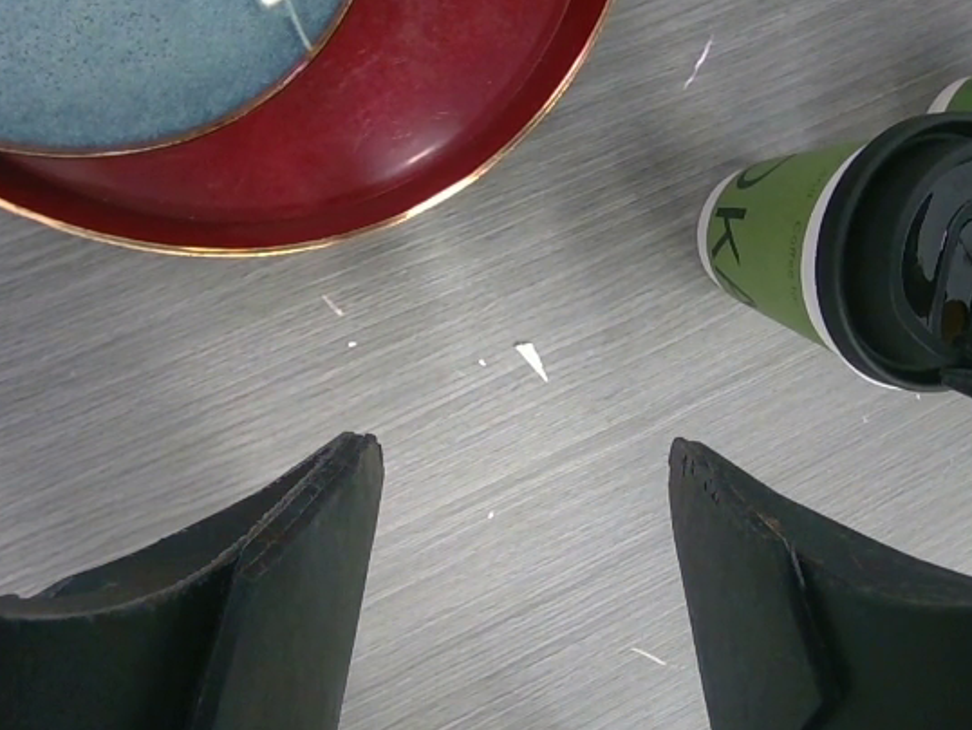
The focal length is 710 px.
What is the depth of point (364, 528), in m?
0.137
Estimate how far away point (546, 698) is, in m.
0.363
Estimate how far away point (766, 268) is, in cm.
25.7
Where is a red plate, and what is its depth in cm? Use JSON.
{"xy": [470, 24], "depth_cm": 27.2}
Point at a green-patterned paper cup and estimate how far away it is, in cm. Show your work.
Position in the image: (895, 244)
Opposite edges: (859, 143), (929, 388)
Span in pixels = sqrt((929 - 859)^2 + (388 - 143)^2) = 255 px
Actual span ≈ 7.9 cm
Depth = focal length * actual span / span in pixels = 710 * 7.9 / 255 = 22.0 cm
